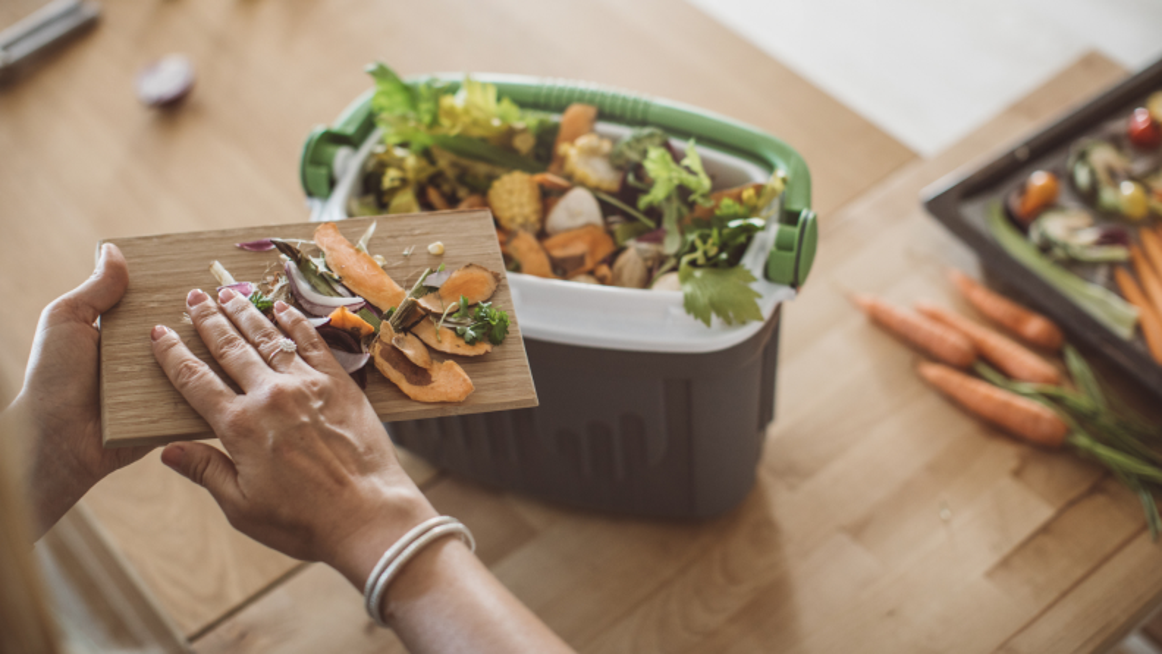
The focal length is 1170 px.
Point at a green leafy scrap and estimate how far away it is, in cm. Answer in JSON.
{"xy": [674, 189], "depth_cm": 68.3}
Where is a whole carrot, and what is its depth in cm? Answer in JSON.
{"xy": [998, 405], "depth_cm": 82.0}
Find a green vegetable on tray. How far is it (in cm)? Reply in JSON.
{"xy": [1064, 277], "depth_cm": 87.5}
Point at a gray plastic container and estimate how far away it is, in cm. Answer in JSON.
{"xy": [631, 365], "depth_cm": 64.3}
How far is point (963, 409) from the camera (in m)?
0.843
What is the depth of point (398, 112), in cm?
72.7
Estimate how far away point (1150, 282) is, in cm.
86.7
